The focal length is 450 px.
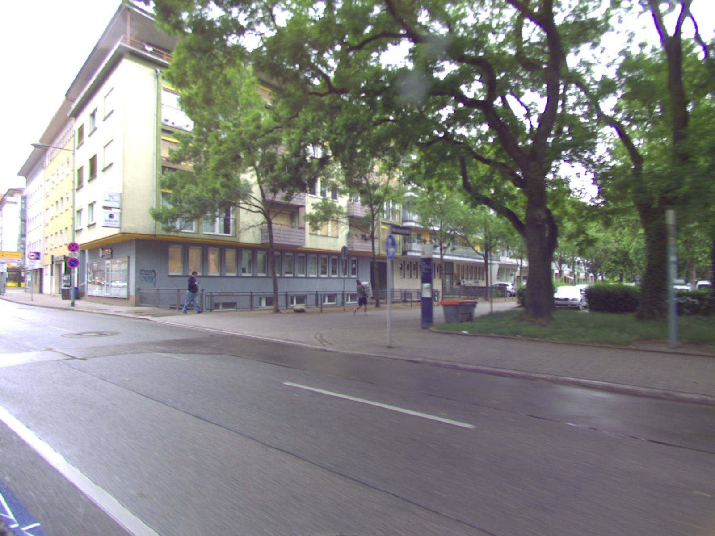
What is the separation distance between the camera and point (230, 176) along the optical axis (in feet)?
47.9

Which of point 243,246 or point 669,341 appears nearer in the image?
point 669,341

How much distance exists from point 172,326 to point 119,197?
10.8 meters

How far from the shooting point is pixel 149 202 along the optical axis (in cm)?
2379

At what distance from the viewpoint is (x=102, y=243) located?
26.5 meters

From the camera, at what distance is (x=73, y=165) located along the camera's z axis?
3690 cm

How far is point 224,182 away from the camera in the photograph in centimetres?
1570

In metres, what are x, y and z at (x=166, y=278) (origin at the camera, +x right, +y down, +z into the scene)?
(-10.99, 0.61, 25.44)

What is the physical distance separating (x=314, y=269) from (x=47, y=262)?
97.7 ft

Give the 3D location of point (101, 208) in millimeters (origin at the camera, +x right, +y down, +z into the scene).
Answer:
(-14923, -3391, 25650)

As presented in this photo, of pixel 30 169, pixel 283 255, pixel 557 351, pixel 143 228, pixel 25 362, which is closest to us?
pixel 25 362

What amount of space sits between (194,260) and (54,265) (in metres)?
24.4

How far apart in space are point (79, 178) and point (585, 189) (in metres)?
31.7

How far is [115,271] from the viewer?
26.6 meters

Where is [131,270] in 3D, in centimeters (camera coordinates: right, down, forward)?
(-1257, 13, 2449)

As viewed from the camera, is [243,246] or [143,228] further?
[243,246]

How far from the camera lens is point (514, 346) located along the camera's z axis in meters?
10.0

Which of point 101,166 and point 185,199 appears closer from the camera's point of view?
point 185,199

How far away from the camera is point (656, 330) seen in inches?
425

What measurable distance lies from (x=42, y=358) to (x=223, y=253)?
66.9 feet

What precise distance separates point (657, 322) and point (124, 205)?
2310 centimetres

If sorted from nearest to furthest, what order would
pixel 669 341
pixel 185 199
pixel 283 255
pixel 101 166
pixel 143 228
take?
pixel 669 341
pixel 185 199
pixel 143 228
pixel 101 166
pixel 283 255

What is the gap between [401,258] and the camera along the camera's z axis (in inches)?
1699
